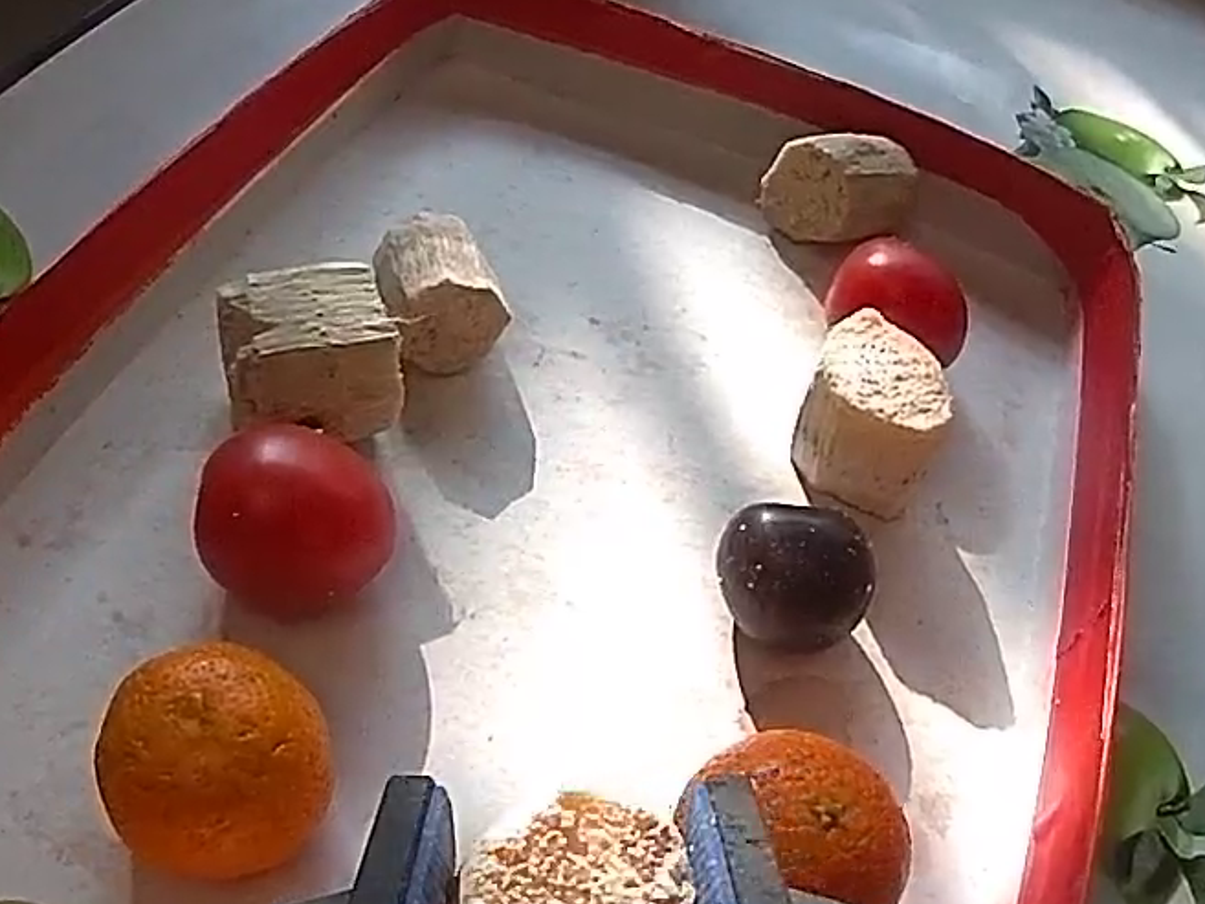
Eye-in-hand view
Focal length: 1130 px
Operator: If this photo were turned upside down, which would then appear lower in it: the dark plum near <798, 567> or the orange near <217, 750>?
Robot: the dark plum
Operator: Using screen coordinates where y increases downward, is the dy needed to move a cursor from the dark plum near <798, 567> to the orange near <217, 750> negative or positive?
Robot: positive
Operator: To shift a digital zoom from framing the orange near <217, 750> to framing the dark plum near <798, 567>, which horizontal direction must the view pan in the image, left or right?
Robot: right
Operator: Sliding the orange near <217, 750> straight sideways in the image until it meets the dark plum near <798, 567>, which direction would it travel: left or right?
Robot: right
